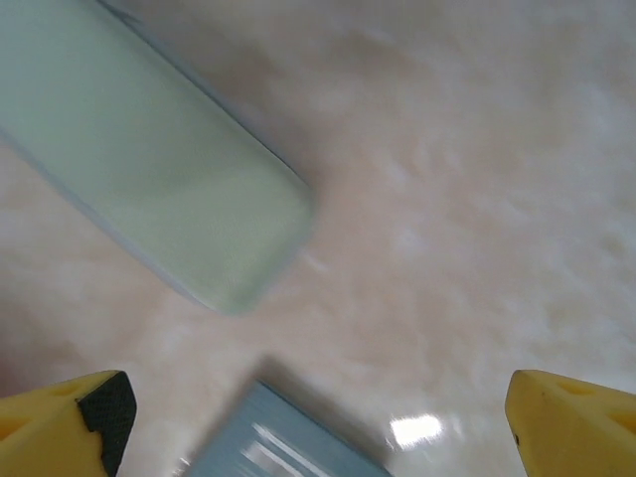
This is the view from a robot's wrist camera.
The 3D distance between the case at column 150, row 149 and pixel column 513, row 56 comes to 0.183 m.
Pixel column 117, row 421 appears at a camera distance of 0.087 m.
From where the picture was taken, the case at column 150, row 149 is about 0.160 m away.
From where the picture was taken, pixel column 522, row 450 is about 0.089 m away.
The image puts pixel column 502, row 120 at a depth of 0.202 m.
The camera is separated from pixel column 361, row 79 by 0.200 m.
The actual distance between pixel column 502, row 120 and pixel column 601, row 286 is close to 0.104 m.
